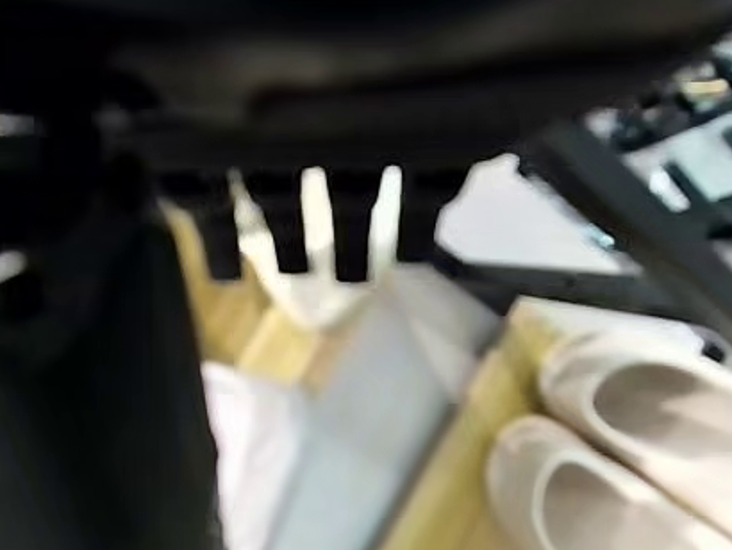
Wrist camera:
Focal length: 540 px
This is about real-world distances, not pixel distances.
distance from the spot at (604, 152) to the spot at (363, 508)	37.9 centimeters
the spot at (463, 491) observed depth	51.6 centimeters
the spot at (372, 141) vs the spot at (520, 465) farther	the spot at (520, 465)
the spot at (188, 475) camera depth	8.4 centimeters
the spot at (702, 449) depth	39.6 centimeters
the spot at (604, 152) distance from viewpoint	24.6 centimeters
